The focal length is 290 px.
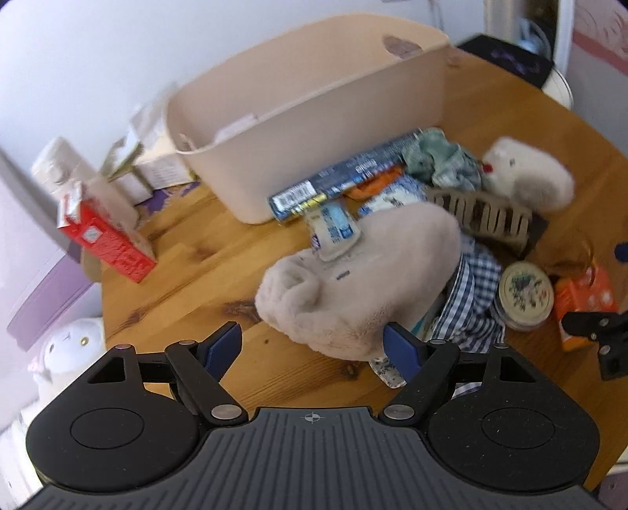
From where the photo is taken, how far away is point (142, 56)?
323 millimetres

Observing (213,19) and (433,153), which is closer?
(433,153)

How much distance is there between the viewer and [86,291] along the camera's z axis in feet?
1.480

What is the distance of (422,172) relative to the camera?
237 millimetres

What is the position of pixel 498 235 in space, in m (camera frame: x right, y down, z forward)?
(0.134, -0.017, 0.181)

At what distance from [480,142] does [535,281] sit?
18.9 centimetres

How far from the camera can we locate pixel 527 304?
0.557 feet

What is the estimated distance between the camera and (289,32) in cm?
29.8

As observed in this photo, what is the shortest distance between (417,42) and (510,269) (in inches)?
10.60

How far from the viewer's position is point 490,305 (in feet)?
0.580

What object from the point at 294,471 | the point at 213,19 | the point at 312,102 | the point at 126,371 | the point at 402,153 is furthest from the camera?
the point at 213,19

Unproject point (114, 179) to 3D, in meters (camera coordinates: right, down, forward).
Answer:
(-0.279, -0.112, 0.333)

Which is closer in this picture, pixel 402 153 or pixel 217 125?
pixel 402 153

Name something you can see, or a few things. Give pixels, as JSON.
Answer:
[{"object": "beige plush", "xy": [361, 275]}]

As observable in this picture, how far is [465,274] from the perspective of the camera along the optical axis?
0.167 meters

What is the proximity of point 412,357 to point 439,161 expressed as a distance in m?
0.184

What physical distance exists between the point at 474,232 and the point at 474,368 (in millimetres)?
142

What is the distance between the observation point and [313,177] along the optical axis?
0.243 m
